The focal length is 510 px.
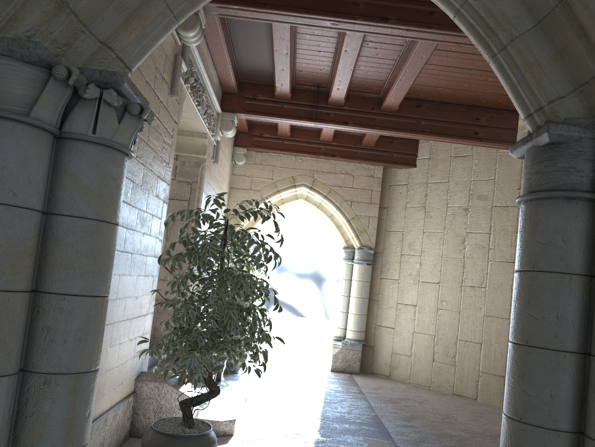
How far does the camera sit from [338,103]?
562 cm

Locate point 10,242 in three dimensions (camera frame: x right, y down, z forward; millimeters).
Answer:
(-781, -12, 1401)

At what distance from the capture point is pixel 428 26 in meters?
3.43

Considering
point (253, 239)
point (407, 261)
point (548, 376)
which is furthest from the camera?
point (407, 261)

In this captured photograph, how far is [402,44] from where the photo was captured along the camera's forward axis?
4.51 m

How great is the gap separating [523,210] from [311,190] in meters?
5.65

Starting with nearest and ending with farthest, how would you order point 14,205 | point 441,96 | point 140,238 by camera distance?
point 14,205
point 140,238
point 441,96

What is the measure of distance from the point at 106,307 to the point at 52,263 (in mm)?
223

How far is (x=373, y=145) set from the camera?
7.09m

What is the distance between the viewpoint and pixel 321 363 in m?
7.72

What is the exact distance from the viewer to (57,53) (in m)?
1.54

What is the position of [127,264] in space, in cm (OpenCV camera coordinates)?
(-101, 10, 307)

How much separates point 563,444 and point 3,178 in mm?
1750

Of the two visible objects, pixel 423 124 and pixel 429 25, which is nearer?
pixel 429 25

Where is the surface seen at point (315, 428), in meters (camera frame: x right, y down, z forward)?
(0.15, 1.48, 4.22)

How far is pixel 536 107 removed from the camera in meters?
1.64

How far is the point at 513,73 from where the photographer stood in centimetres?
165

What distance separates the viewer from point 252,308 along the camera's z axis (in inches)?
114

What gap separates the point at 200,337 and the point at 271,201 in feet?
15.9

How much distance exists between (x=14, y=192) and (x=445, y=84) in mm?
4719

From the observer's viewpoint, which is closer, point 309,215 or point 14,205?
point 14,205

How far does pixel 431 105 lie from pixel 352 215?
203 cm

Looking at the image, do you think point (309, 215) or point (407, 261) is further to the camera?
point (309, 215)
